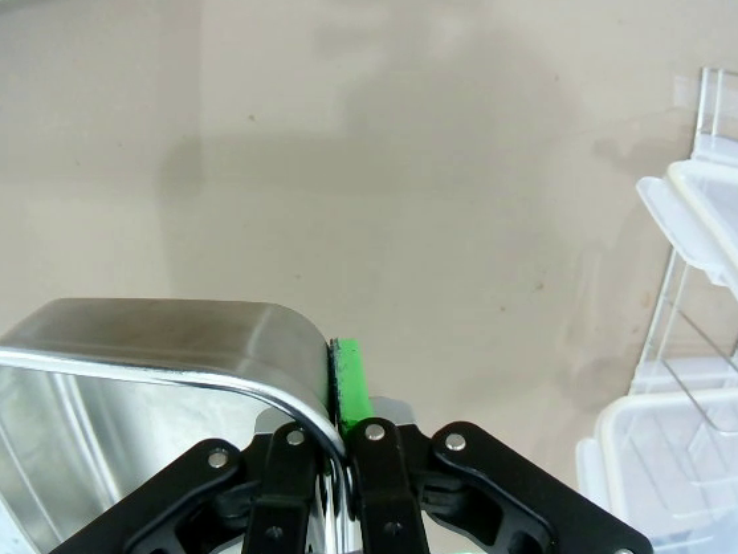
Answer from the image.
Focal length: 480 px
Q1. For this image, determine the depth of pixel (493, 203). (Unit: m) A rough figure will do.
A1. 0.26 m

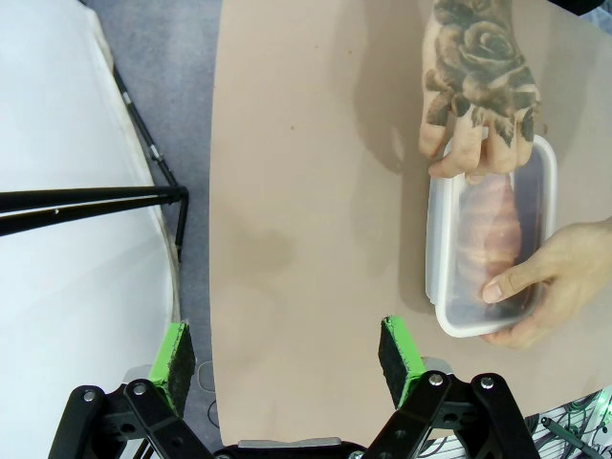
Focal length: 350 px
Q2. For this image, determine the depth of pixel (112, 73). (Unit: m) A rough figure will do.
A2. 1.03 m

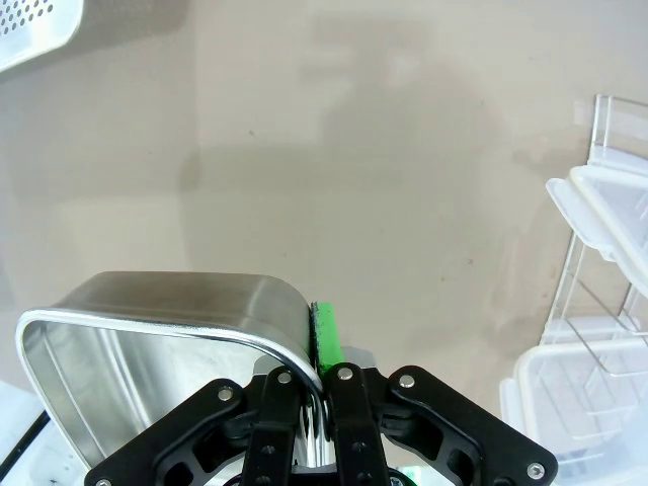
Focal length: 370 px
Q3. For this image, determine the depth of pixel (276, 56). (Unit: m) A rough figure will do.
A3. 0.23 m

